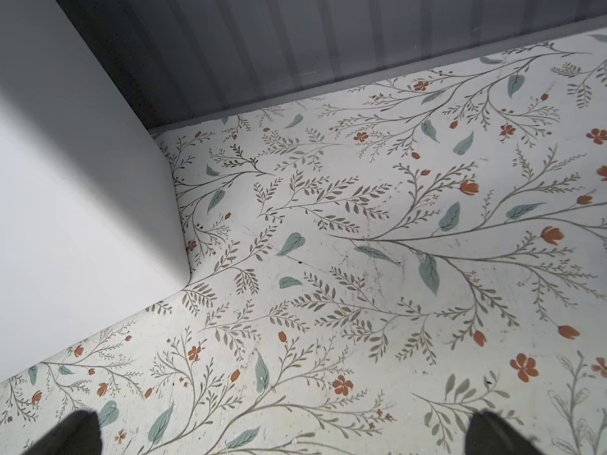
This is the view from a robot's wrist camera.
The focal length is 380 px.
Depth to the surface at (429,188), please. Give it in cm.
The surface at (429,188) lies at roughly 36.8cm from the camera.

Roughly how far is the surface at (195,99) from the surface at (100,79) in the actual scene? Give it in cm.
Between the surface at (195,99) and the surface at (100,79), the distance is 19.2cm.

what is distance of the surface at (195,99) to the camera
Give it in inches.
Measured from the camera, the surface at (195,99) is 21.3in away.

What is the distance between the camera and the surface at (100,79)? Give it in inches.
The camera sees the surface at (100,79) at a depth of 14.1in.

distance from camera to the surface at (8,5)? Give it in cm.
The surface at (8,5) is at a depth of 24.0cm.

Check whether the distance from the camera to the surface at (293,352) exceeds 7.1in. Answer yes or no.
Yes.

